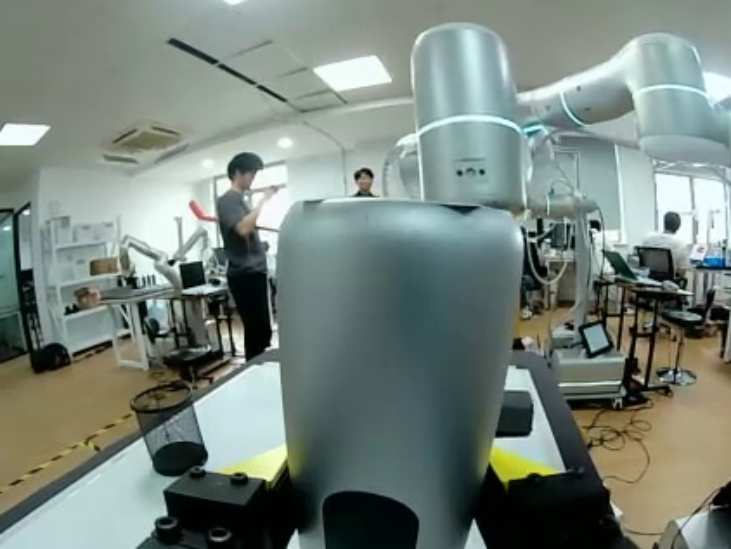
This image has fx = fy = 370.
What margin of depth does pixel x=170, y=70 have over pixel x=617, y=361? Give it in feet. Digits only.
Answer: 2.3
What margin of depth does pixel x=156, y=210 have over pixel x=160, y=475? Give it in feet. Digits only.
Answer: 16.0
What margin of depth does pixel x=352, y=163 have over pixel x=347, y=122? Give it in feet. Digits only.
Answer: 3.6
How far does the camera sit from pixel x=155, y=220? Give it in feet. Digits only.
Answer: 17.1
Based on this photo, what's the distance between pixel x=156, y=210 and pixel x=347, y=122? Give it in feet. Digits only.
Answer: 11.1
